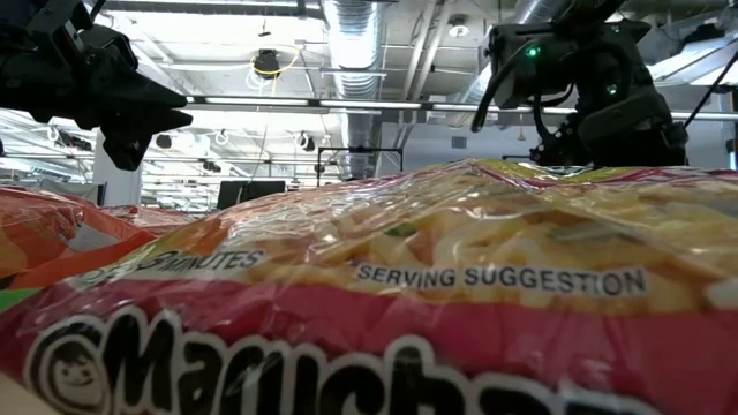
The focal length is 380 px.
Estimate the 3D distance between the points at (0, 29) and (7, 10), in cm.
1.9
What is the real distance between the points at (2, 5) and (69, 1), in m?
0.109
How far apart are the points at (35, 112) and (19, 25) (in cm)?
8.3
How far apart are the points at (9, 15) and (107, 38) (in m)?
0.079
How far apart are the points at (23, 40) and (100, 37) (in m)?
0.071
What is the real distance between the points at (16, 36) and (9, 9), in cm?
2.4
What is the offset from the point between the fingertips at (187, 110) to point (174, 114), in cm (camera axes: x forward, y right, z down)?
0.7, -1.7, 0.3
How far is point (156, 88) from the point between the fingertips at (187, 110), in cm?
3.4
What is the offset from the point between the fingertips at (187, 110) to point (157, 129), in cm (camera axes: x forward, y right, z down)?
0.5, -3.4, 1.9
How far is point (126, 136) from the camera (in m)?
0.396
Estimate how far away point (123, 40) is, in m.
0.412
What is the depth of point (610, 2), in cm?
34.4
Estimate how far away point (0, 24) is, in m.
0.356
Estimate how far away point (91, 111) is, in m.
0.393
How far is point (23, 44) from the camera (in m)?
0.378
